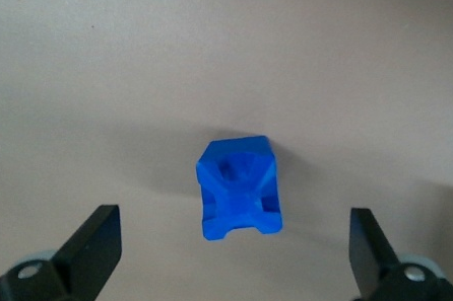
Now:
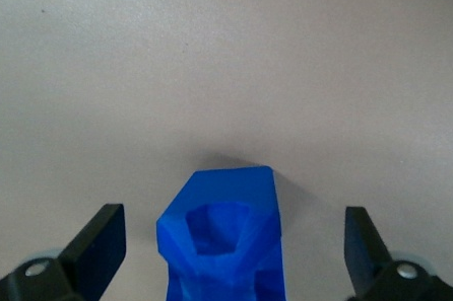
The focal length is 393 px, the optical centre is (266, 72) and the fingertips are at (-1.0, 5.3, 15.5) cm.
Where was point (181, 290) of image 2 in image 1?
[215, 203]
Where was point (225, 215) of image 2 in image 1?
[239, 160]
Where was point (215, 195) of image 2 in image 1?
[230, 150]
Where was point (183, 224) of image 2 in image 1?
[213, 163]
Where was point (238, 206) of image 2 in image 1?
[248, 154]
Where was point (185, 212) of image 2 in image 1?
[212, 158]
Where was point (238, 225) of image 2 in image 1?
[248, 165]
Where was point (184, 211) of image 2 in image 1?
[211, 158]
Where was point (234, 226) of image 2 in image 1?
[245, 167]
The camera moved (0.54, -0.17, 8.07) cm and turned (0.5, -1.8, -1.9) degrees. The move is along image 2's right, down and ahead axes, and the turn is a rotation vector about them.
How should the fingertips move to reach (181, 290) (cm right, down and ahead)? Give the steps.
In image 1: (215, 203)
Lens distortion: small
With the camera's turn undone = (215, 203) rotated by (-0.5, 1.8, 1.9) degrees = (223, 205)
Shift in y = 205 − 290 = -85 px
Pixels from centre = 205 − 72 = 133 px
Depth = (focal length × move down − pixels from centre × move ahead) / shift = (393 × (-0.17) − 133 × 8.07) / (-85) = (-66.81 − 1073.31) / (-85) = -1140.12 / (-85) = 13.4 cm
Right of the camera = (x − centre x) × depth / focal length = (181 − 266) × 13.4 / 393 = -2.9 cm
Down from the camera = (y − centre y) × depth / focal length = (290 − 72) × 13.4 / 393 = 7.4 cm
Offset = (right, down, depth) − fingertips = (-2.9, 7.4, 13.4) − (-1.0, 5.3, 15.5) = (-1.9, 2.1, -2.1) cm
Between the fingers? no
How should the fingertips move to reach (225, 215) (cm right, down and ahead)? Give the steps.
In image 1: (239, 160)
Lens distortion: small
With the camera's turn undone = (239, 160) rotated by (-0.5, 1.8, 1.9) degrees = (248, 163)
Shift in y = 163 − 215 = -52 px
Pixels from centre = 163 − 72 = 91 px
Depth = (focal length × move down − pixels from centre × move ahead) / shift = (393 × (-0.17) − 91 × 8.07) / (-52) = (-66.81 − 734.37) / (-52) = -801.18 / (-52) = 15.4 cm
Right of the camera = (x − centre x) × depth / focal length = (225 − 266) × 15.4 / 393 = -1.6 cm
Down from the camera = (y − centre y) × depth / focal length = (215 − 72) × 15.4 / 393 = 5.6 cm
Offset = (right, down, depth) − fingertips = (-1.6, 5.6, 15.4) − (-1.0, 5.3, 15.5) = (-0.6, 0.3, -0.1) cm
Between the fingers? yes
